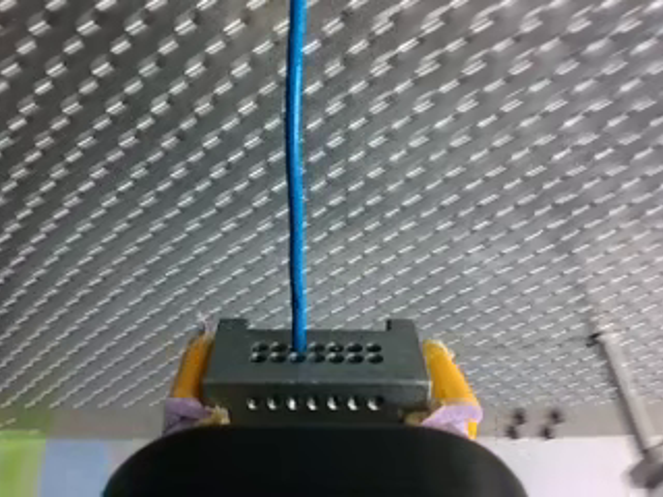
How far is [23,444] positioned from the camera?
1.761ft

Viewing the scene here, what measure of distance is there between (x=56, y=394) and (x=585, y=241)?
39.3 cm

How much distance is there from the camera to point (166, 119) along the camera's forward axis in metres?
0.286

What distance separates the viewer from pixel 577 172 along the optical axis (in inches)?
12.56

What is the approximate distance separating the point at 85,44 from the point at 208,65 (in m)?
0.050

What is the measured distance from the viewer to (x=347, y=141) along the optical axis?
0.981ft

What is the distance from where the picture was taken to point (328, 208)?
333 millimetres

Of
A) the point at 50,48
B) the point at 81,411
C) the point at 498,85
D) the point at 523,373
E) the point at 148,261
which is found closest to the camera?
the point at 50,48

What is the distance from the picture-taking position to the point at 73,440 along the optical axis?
1.763 feet

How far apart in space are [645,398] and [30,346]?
466mm

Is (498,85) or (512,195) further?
(512,195)

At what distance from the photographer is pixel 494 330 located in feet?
1.388

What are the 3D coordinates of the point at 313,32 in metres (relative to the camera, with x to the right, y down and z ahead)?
(-0.007, -0.088, 0.256)

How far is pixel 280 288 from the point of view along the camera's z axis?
1.257 feet

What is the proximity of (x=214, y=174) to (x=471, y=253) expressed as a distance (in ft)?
0.506

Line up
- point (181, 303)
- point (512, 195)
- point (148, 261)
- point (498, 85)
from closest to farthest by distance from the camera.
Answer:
point (498, 85)
point (512, 195)
point (148, 261)
point (181, 303)

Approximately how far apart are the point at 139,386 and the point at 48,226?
0.580 feet

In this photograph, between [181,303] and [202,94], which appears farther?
[181,303]

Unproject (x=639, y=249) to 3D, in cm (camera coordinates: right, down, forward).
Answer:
(17.6, 0.1, 36.5)

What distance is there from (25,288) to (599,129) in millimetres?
333

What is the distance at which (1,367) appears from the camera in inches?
17.53

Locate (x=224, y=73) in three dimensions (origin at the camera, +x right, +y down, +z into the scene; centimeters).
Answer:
(-4.6, -7.5, 26.9)

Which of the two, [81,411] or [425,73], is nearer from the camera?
[425,73]
